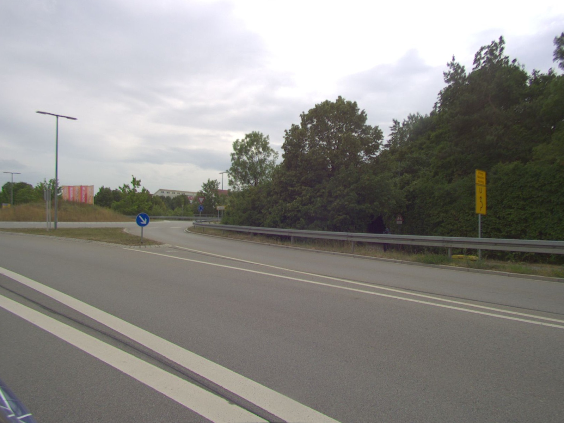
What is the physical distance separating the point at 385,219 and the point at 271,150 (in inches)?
631

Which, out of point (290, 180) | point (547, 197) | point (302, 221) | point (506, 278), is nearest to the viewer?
point (506, 278)

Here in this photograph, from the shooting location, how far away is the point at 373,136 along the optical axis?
21.5 metres

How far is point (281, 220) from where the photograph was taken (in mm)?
19964

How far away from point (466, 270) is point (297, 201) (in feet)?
34.6

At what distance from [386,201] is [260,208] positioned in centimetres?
791

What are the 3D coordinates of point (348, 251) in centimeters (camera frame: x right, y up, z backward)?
(268, -157, -1418)

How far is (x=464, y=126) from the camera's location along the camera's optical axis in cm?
2035

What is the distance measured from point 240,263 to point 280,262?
131cm

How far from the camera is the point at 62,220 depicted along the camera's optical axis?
36.9 metres

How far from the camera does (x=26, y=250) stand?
13364 mm

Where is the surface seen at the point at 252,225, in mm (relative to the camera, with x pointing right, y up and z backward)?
(-1945, -906, -23464)

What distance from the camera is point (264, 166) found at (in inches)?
1238

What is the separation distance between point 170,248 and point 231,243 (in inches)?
175

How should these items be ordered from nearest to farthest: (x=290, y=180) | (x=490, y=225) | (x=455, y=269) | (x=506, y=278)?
(x=506, y=278)
(x=455, y=269)
(x=490, y=225)
(x=290, y=180)

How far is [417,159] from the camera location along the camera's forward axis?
1217 inches

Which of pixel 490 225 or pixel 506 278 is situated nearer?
pixel 506 278

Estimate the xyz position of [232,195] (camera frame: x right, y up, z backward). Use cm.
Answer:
(-463, 148, -3262)

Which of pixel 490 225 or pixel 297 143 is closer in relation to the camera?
pixel 490 225

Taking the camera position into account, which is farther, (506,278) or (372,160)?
(372,160)

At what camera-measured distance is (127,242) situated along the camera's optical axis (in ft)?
50.2

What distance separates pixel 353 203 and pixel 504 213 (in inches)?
271

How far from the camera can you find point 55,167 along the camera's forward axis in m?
24.7
